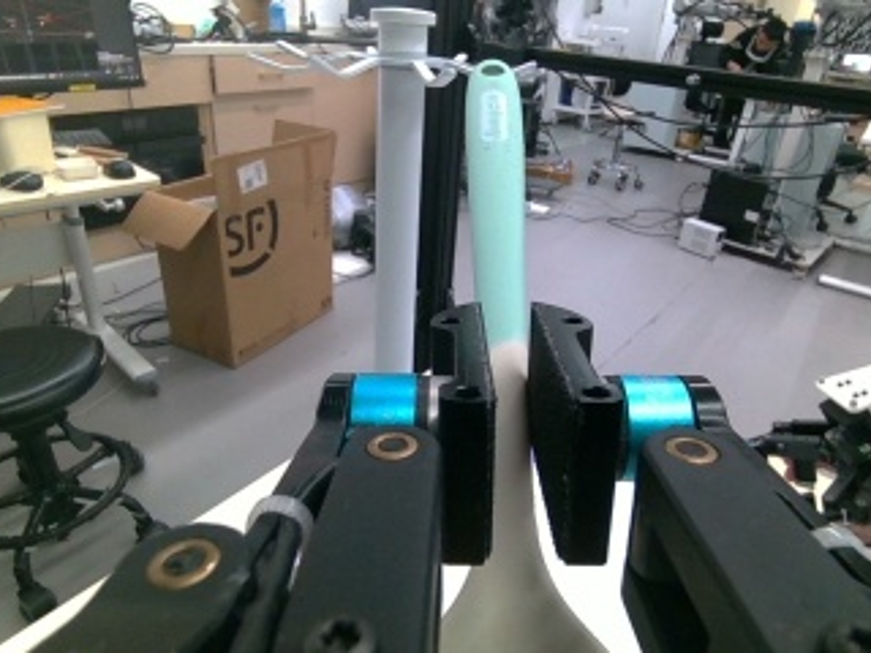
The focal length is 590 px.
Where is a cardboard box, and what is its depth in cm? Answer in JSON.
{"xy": [243, 251], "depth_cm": 176.4}
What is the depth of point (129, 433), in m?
1.569
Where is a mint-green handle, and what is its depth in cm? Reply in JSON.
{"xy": [494, 137], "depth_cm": 13.1}
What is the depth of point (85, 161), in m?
1.457
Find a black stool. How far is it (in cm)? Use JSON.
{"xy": [1, 382], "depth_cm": 102.3}
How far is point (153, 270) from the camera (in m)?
2.475
